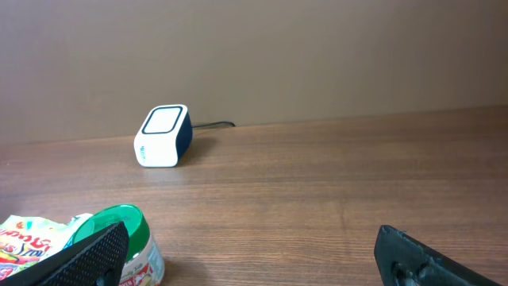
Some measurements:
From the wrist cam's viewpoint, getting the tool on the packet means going down.
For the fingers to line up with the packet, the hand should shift 28.1 cm to the left.
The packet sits 32.9 cm from the camera.
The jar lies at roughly 24.0 cm from the camera.
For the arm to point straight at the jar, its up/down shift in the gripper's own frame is 13.6 cm down.
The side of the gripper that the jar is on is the left.
